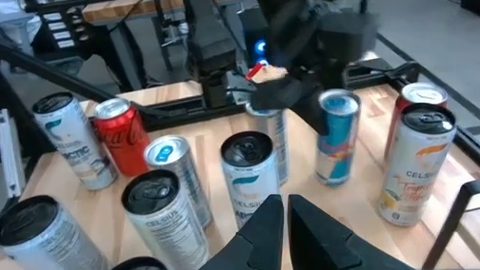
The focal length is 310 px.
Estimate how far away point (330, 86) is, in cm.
39.3
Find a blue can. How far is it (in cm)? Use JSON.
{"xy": [339, 101], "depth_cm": 37.8}
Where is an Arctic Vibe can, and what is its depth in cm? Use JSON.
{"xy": [248, 154], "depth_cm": 30.4}
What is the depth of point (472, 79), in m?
2.131
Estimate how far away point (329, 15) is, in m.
0.319
